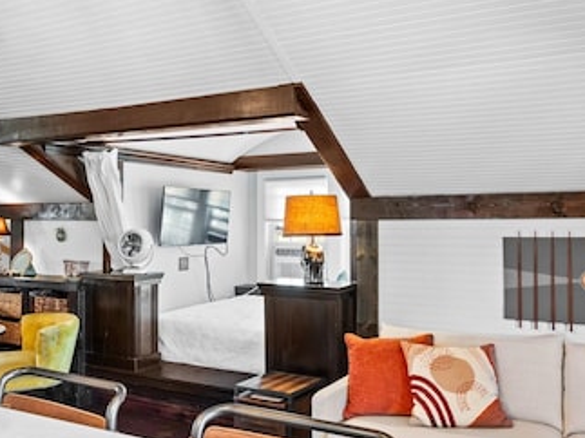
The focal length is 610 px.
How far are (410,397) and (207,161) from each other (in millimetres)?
4210

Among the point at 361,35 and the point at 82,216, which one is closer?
the point at 361,35

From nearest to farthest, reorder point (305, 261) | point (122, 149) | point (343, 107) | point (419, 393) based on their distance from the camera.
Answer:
point (419, 393)
point (343, 107)
point (305, 261)
point (122, 149)

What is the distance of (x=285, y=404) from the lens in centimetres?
358

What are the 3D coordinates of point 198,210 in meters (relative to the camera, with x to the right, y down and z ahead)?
(-0.97, -0.09, 6.38)

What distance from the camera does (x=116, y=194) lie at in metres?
5.26

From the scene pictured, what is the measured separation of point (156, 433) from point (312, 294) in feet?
4.49

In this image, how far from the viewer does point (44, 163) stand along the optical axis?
5207 mm

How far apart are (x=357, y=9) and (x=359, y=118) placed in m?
0.78

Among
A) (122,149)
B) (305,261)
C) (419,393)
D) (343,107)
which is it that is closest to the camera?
(419,393)

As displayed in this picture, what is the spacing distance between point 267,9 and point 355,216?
1622 mm

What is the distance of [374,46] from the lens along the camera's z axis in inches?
119

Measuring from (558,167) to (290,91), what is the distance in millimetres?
1598

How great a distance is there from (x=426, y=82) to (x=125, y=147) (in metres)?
3.23

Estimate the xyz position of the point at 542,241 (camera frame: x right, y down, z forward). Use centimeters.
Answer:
(151, 14, 361)

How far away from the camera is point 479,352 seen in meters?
3.05

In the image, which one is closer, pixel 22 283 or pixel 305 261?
pixel 305 261

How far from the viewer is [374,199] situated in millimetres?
4126

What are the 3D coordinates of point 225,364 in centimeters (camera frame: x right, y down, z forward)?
(-55, 121, 509)

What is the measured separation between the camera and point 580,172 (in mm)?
3383

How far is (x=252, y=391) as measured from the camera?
12.1ft

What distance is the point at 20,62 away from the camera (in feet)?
13.5
